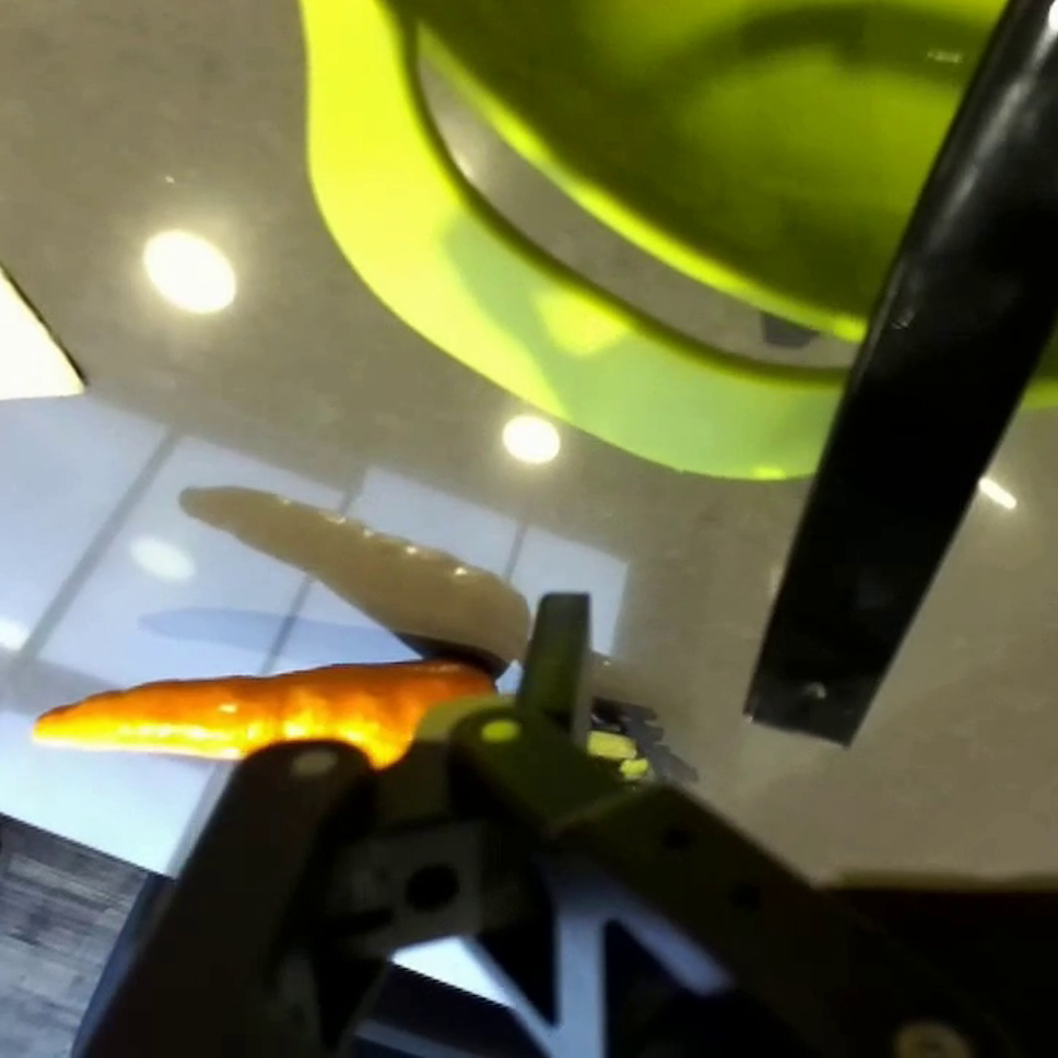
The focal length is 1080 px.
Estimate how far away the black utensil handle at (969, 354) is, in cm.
11.5
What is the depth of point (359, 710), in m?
0.334
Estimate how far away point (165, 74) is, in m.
0.225
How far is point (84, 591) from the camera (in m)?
0.373
